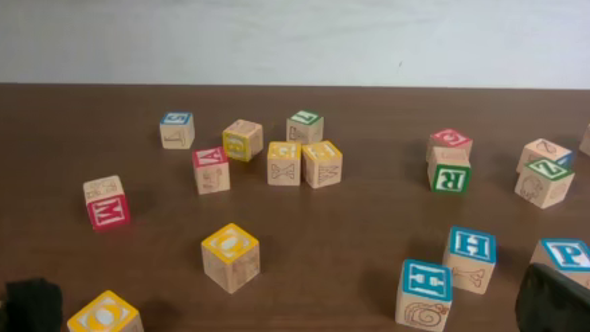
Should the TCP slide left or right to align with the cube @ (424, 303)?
Right

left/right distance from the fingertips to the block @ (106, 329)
Left by 9.6 centimeters

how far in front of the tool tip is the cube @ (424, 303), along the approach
12.7 centimeters

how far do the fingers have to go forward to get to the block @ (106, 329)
10.4 centimeters

